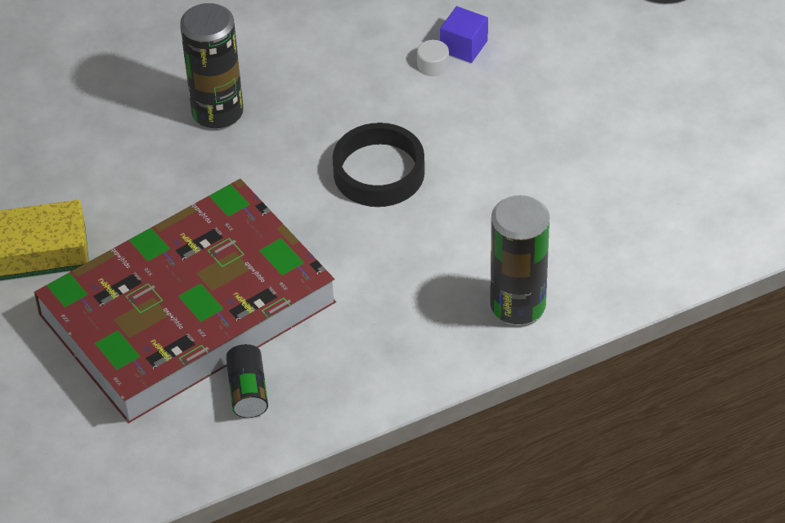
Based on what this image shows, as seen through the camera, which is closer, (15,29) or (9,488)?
(9,488)

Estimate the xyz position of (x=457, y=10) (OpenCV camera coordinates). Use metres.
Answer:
(0.067, -0.261, 2.454)

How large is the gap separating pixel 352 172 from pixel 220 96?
0.153 m

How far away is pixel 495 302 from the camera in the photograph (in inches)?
87.59

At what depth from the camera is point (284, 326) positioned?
2.233 m

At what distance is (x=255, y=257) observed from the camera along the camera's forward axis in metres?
2.251

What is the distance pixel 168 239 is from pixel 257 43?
308 mm

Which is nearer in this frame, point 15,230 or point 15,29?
point 15,230

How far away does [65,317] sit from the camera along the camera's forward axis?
221.0 centimetres

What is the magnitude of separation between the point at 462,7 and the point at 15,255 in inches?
22.27

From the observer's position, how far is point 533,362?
220.8 centimetres

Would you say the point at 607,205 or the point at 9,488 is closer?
the point at 9,488

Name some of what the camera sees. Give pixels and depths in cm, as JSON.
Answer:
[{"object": "cylinder", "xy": [432, 57], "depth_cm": 243.3}, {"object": "block", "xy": [464, 33], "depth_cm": 243.2}]

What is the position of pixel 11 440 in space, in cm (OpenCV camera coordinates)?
(-34.9, 16.4, 216.6)

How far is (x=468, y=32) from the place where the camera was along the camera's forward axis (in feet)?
7.984

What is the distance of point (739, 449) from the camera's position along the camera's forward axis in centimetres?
301.8

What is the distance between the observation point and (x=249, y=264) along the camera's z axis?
224.6 cm

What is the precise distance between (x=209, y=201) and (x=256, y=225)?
56 millimetres
